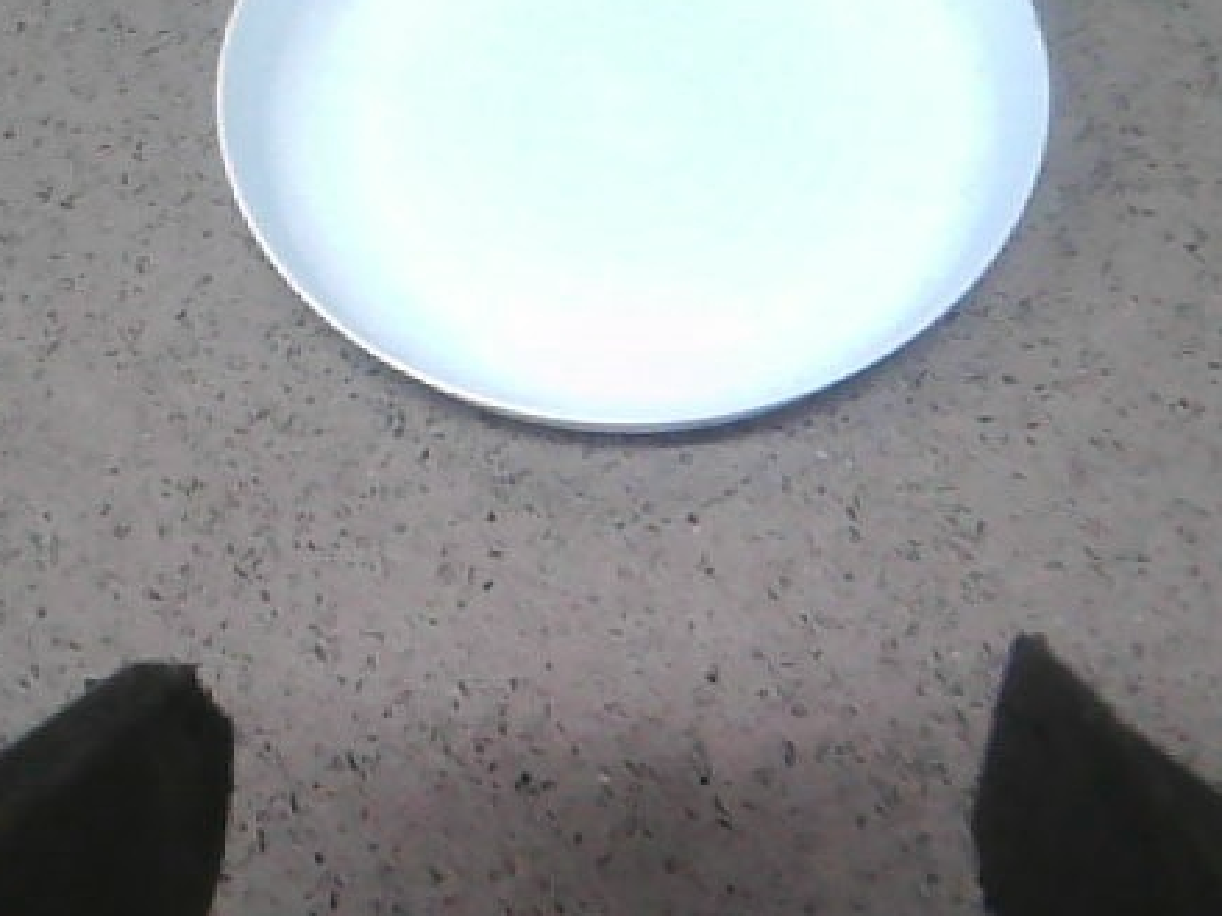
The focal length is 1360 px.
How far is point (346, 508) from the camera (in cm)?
27.9
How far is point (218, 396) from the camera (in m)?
0.292
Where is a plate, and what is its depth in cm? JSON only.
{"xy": [624, 140], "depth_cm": 32.1}
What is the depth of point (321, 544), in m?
0.276
